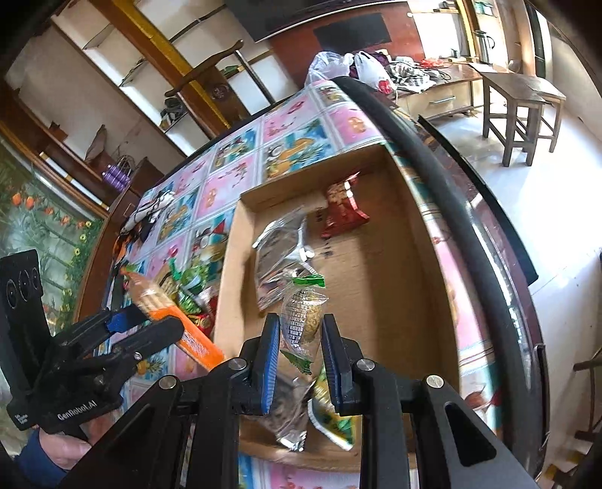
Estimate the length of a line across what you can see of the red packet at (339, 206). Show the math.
Real span ≈ 5.1 cm
Opposite edges: (334, 183), (346, 231)
Span in the image = √((346 - 334)² + (231 - 183)²) = 49 px
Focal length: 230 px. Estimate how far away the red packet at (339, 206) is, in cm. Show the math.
Depth = focal length × real span / span in the image = 230 × 5.1 / 49 = 23.9 cm
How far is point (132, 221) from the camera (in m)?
0.521
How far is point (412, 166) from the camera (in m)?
0.242
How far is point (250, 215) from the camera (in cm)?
31.6
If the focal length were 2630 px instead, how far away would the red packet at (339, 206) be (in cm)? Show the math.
Depth = focal length × real span / span in the image = 2630 × 5.1 / 49 = 273.7 cm
